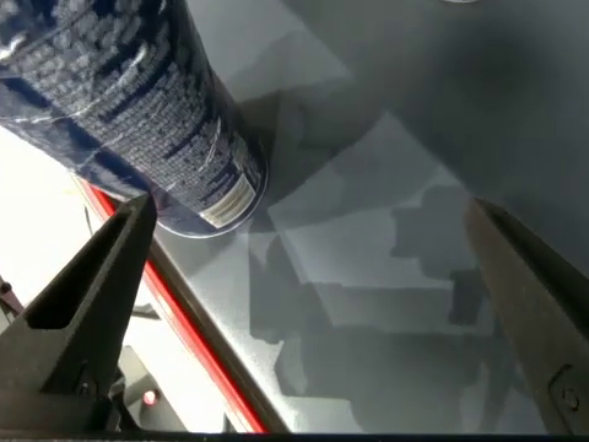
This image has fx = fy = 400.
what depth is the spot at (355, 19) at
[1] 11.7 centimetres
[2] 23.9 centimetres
2
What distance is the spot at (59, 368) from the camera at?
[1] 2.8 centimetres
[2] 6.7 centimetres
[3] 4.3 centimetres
2
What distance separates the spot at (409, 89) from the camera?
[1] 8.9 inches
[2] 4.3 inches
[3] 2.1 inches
1
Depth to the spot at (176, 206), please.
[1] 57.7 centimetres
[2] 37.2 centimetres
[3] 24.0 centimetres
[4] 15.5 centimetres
4
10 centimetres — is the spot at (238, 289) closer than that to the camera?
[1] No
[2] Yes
1
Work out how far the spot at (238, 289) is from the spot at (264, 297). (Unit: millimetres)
14 millimetres
